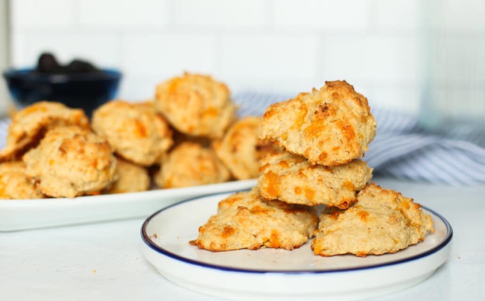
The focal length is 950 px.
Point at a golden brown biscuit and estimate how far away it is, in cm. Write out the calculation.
Position in the image: (256, 224)
Edge pixels: (198, 227), (317, 221)
Size in the image = √((317 − 198)² + (227 − 221)²) = 119 px
Real size ≈ 6.8 cm
Distance = focal length × real size ÷ size in the image = 950 × 6.8 ÷ 119 = 54.3 cm
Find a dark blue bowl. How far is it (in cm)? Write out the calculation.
Position in the image: (63, 88)
Edge pixels: (7, 85), (117, 90)
Size in the image = √((117 − 7)² + (90 − 85)²) = 110 px
Real size ≈ 10.0 cm
Distance = focal length × real size ÷ size in the image = 950 × 10.0 ÷ 110 = 86.4 cm
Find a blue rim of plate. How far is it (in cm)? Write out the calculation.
Position in the image: (235, 269)
Edge pixels: (143, 240), (446, 245)
Size in the image = √((446 − 143)² + (245 − 240)²) = 303 px
Real size ≈ 16.3 cm
Distance = focal length × real size ÷ size in the image = 950 × 16.3 ÷ 303 = 51.1 cm
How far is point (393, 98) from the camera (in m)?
1.082
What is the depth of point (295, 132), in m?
0.557
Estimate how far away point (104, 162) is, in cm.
62.0
